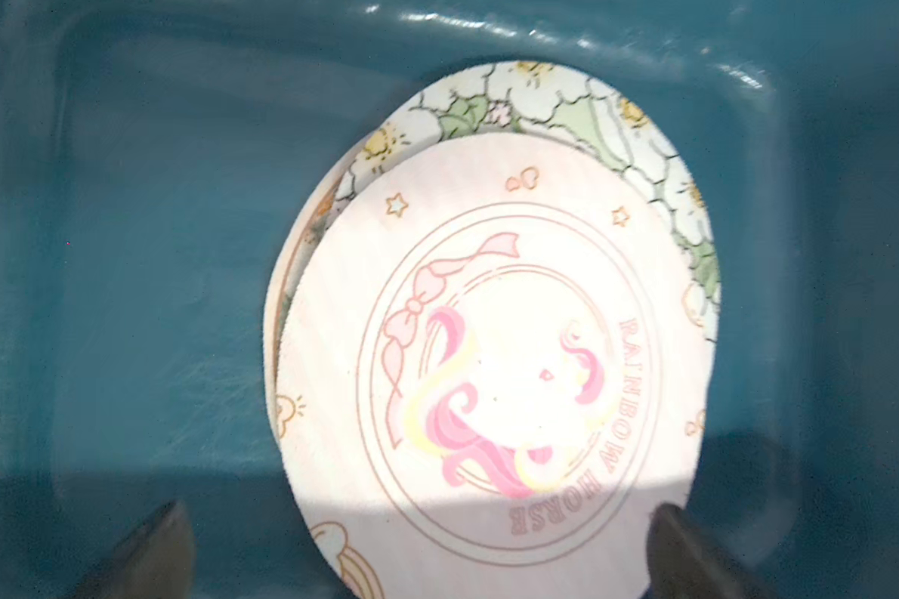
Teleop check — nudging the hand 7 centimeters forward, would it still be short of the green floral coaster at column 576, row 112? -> yes
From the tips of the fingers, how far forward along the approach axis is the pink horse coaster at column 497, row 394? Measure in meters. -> 0.087 meters
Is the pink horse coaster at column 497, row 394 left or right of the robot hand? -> right
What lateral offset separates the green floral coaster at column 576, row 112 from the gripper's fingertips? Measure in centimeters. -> right by 6.2 centimeters
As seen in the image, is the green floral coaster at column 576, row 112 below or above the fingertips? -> above
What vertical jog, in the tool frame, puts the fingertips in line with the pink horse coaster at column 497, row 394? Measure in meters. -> down by 0.048 meters
